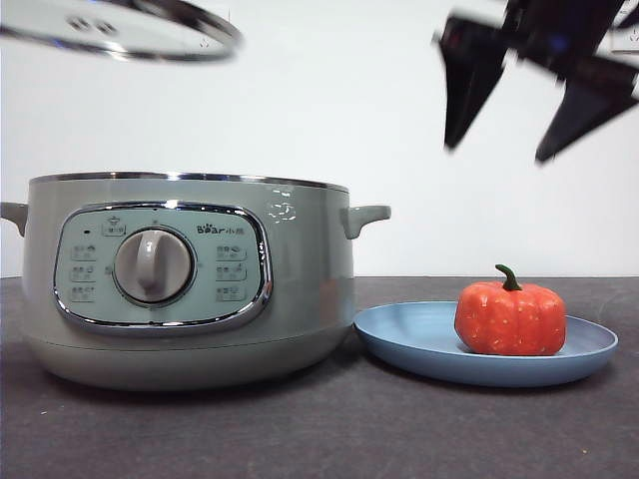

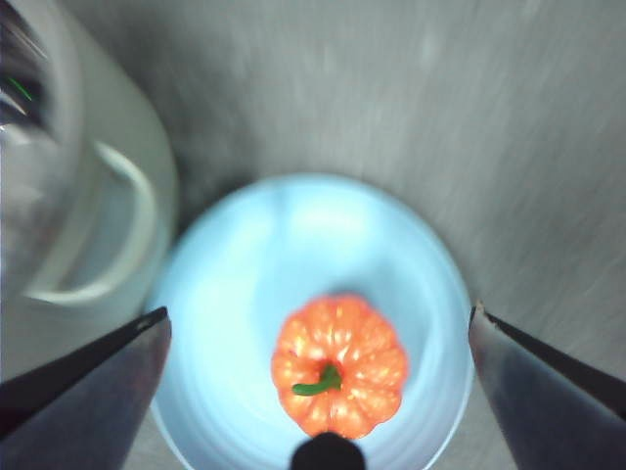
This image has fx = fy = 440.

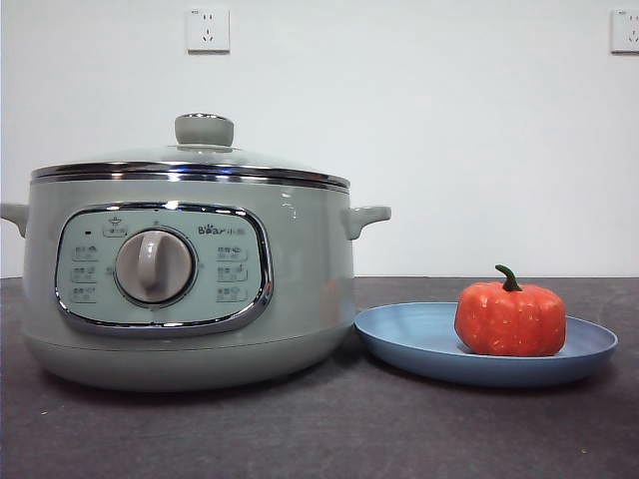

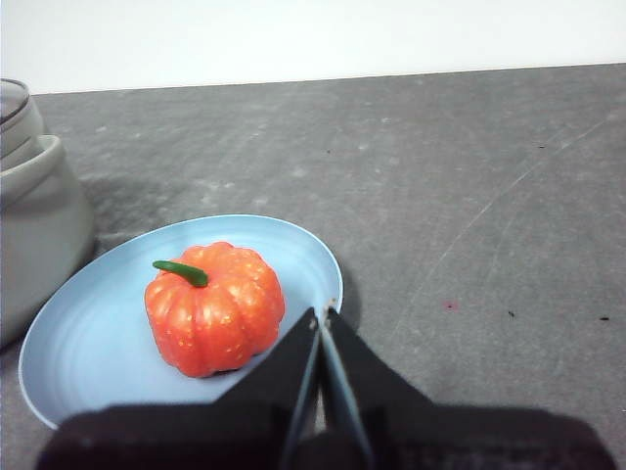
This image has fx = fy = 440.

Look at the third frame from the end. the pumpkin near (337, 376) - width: 71 mm.
